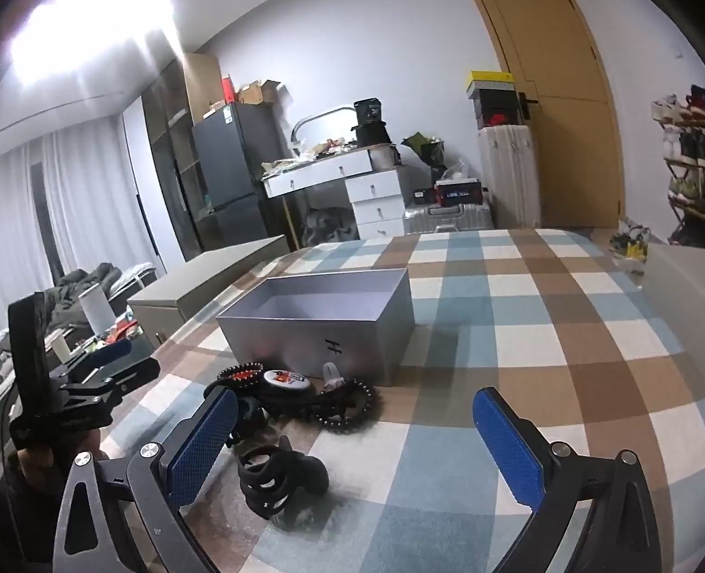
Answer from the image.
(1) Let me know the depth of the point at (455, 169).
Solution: Around 1.563 metres.
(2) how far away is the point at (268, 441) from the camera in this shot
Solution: Around 0.183 metres.
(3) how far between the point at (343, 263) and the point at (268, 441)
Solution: Around 0.347 metres.
